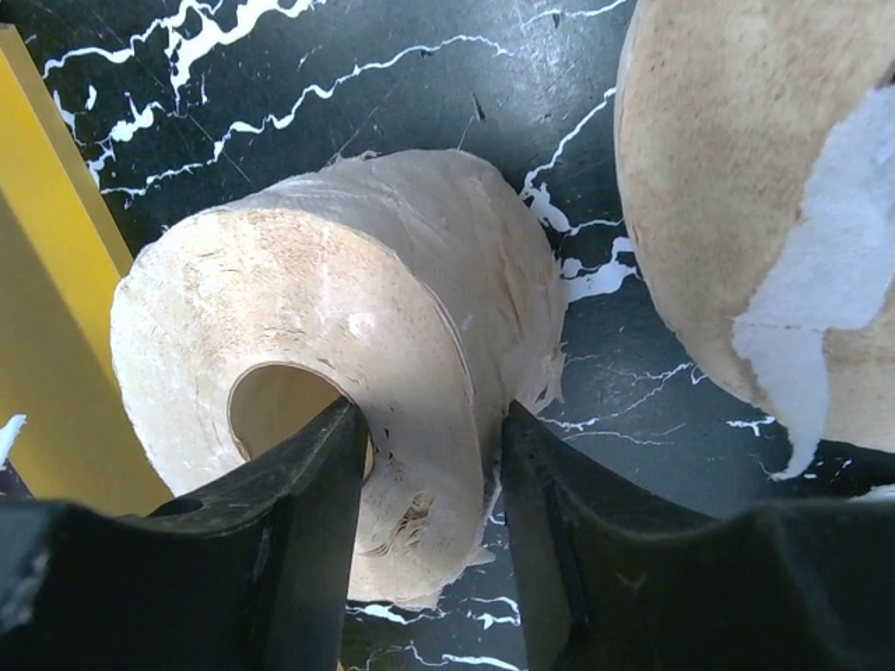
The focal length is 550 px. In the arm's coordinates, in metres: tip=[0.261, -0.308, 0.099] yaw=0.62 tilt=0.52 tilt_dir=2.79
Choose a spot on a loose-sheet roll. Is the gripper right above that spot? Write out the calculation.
Loose-sheet roll: pixel (393, 278)
Going straight down, the gripper lands at: (430, 408)
Error right in the picture ≈ 0.000 m
Error up in the picture ≈ 0.045 m
Picture right, in the arm's axes = (cos(yaw), sin(yaw)) = (cos(0.62), sin(0.62)) = (0.814, 0.581)
Picture up, in the arm's axes = (-sin(yaw), cos(yaw)) = (-0.581, 0.814)
Move = error right · picture right + error up · picture up = 0.000 · (0.814, 0.581) + 0.045 · (-0.581, 0.814) = (-0.026, 0.037) m
Target = tip + move = (0.261, -0.308) + (-0.026, 0.037) = (0.235, -0.271) m
Length of the move = √((-0.026)² + 0.037²) = 0.045 m
Lined up (within 0.02 m)? 0.045 ≥ 0.02, so no
